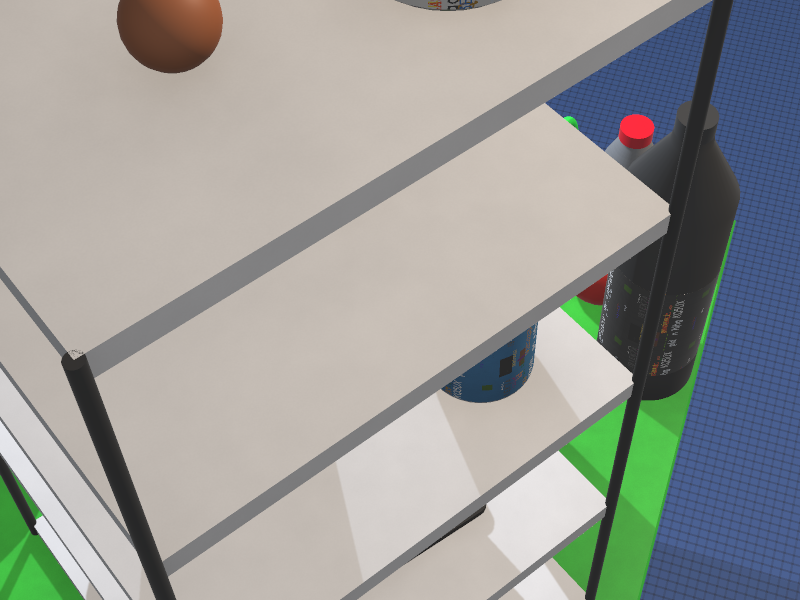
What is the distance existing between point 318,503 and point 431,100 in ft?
1.045

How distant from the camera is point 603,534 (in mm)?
955

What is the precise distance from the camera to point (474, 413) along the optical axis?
788mm

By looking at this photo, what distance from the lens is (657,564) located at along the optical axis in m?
1.897

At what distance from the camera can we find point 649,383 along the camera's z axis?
1.153 metres

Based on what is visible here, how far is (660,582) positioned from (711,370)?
0.378m

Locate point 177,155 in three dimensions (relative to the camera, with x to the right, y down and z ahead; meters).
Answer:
(-0.082, -0.053, 0.492)

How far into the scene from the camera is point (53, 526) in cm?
92.3

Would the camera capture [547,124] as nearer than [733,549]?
Yes

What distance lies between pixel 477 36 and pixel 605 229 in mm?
173

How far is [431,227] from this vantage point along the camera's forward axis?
672mm

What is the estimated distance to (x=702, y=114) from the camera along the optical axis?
24.19 inches

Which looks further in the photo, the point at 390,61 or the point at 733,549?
the point at 733,549

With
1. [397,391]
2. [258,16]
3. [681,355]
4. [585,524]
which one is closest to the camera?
[258,16]

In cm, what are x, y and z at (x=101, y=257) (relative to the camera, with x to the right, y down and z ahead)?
(-10.4, -1.5, 46.4)

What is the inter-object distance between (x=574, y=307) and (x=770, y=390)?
93.7 cm

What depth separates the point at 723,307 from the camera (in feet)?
7.104
